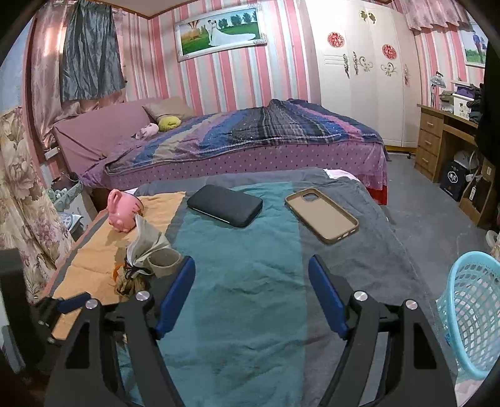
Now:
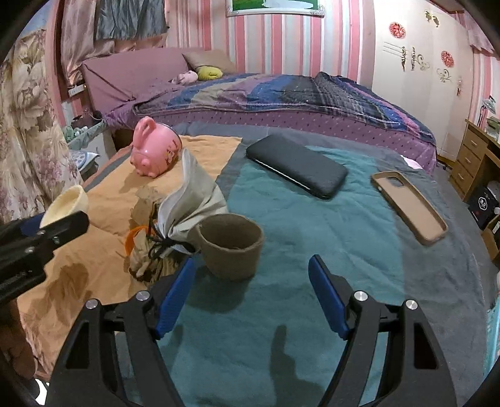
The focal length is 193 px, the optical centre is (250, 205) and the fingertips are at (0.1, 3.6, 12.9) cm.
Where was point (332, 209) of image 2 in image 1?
[246, 234]
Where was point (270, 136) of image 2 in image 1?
[205, 186]
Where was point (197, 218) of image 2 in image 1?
[149, 253]
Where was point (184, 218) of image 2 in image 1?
[142, 254]
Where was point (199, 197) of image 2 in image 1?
[150, 242]
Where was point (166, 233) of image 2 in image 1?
[132, 263]
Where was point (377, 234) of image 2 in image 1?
[279, 244]
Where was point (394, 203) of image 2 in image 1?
[301, 217]
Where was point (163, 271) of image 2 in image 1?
[135, 287]
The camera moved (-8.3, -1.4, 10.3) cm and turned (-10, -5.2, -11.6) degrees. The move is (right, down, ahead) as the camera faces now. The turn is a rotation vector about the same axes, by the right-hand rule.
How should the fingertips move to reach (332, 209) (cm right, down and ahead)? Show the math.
Match in image 1: (246, 234)
Lens distortion: too large to triangulate
Estimated depth: about 22.1 cm
Right of the camera: about 10.0 cm
Down from the camera: about 0.5 cm
From the fingertips = (right, down, depth) - fingertips = (10.0, 0.5, 22.1) - (0.1, 3.6, 12.9) = (9.9, -3.1, 9.2) cm
Would closing now pinch that exact spot? no
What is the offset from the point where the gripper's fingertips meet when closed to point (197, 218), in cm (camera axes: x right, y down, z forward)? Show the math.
Match in image 1: (149, 253)
Lens distortion: too large to triangulate
Estimated depth: about 15.0 cm
Right of the camera = (x - centre x) * depth / focal length = (197 - 250) * 15.0 / 193 = -4.1 cm
Down from the camera = (y - centre y) * depth / focal length = (218 - 205) * 15.0 / 193 = 1.0 cm
From the fingertips = (right, down, depth) - fingertips = (-4.1, 1.0, 15.0) - (0.1, 3.6, 12.9) = (-4.2, -2.6, 2.1) cm
Would closing now pinch that exact spot? no
